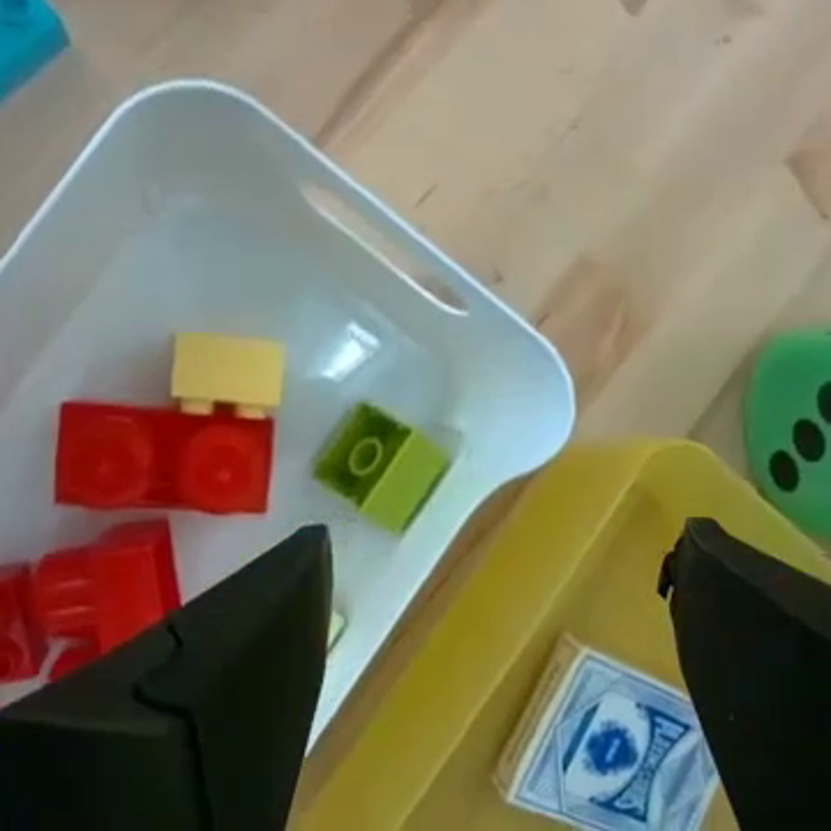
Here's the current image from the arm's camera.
[request] To drag the yellow block at (227, 365) toward the centre of the photo, which way should it be pulled, left or right?
[reply] Right.
[request] Suppose a check flags an error unless the shiny red block at (144, 458) sits left of the gripper from the camera's view. Would the check pass?
[reply] Yes.
[request] If I poke the yellow block at (227, 365) on its left side, will it slide toward the centre of the photo?
[reply] Yes.
[request] If the camera turned away from the shiny red block at (144, 458) by mistake, from which edge of the view would the shiny red block at (144, 458) leave, right or left?
[reply] Left.
